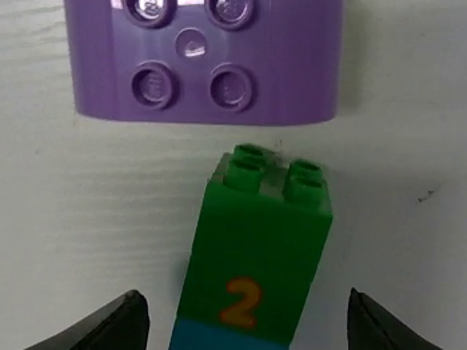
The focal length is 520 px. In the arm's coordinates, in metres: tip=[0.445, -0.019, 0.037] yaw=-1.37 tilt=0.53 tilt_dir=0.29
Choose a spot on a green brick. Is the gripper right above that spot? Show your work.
Green brick: pixel (248, 273)
Where the gripper would land: (246, 305)
Error right in the picture ≈ 0.002 m
Error up in the picture ≈ 0.014 m
Picture right, in the arm's axes = (cos(yaw), sin(yaw)) = (cos(-1.37), sin(-1.37)) = (0.199, -0.980)
Picture up, in the arm's axes = (-sin(yaw), cos(yaw)) = (0.980, 0.199)
Move = error right · picture right + error up · picture up = 0.002 · (0.199, -0.980) + 0.014 · (0.980, 0.199) = (0.014, 0.001) m
Goal = tip + move = (0.445, -0.019) + (0.014, 0.001) = (0.459, -0.018) m
Distance to move = √(0.014² + 0.001²) = 0.014 m
Lined up (within 0.02 m)? 0.014 < 0.02, so yes
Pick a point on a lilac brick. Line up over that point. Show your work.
Lilac brick: pixel (203, 42)
Where the gripper would land: (246, 305)
Error right in the picture ≈ -0.006 m
Error up in the picture ≈ 0.070 m
Picture right, in the arm's axes = (cos(yaw), sin(yaw)) = (cos(-1.37), sin(-1.37)) = (0.199, -0.980)
Picture up, in the arm's axes = (-sin(yaw), cos(yaw)) = (0.980, 0.199)
Move = error right · picture right + error up · picture up = -0.006 · (0.199, -0.980) + 0.070 · (0.980, 0.199) = (0.067, 0.020) m
Goal = tip + move = (0.445, -0.019) + (0.067, 0.020) = (0.512, 0.001) m
Distance to move = √(0.067² + 0.020²) = 0.070 m
Lined up to begin with (within 0.02 m)? 0.070 ≥ 0.02, so no
